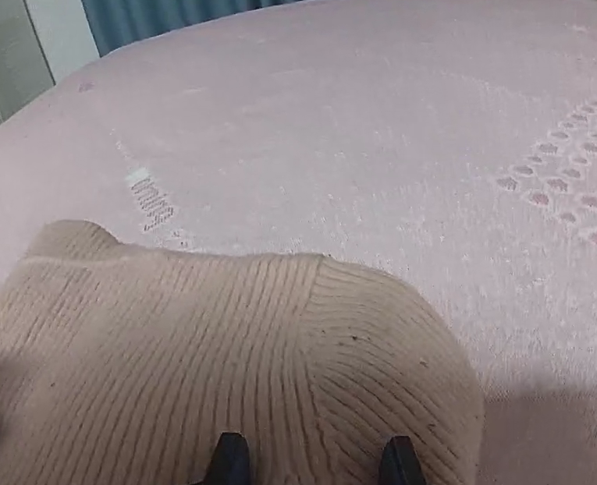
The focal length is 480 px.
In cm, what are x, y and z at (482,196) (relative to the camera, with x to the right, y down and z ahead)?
(10.9, -3.0, 27.3)

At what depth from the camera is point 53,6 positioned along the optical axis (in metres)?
1.970

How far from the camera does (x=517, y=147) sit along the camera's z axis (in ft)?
1.050

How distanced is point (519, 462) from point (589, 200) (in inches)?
7.27

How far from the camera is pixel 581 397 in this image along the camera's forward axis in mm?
152

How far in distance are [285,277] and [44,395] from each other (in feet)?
0.326

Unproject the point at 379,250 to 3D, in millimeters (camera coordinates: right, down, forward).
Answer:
(42, 4, 248)

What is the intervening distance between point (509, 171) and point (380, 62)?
12.32 inches

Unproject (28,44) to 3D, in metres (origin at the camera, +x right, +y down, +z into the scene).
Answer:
(-1.346, -1.063, 2.016)

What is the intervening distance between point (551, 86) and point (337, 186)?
28.0cm

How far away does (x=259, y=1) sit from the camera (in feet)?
6.028

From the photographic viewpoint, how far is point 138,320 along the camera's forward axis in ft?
0.572

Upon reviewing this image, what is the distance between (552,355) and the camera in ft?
0.561

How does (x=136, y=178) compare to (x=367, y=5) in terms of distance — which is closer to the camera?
(x=136, y=178)

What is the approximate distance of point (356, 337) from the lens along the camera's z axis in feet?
0.480

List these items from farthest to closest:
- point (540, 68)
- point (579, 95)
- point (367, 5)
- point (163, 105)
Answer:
point (367, 5) > point (163, 105) > point (540, 68) > point (579, 95)

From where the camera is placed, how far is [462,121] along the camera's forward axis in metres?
0.372

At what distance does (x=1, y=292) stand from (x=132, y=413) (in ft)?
0.432

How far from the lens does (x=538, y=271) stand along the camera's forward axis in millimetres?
213

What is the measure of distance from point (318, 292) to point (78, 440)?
0.094 m

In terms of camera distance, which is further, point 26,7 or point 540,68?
point 26,7

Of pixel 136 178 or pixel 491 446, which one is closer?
pixel 491 446

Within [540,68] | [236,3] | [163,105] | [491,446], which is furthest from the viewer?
[236,3]
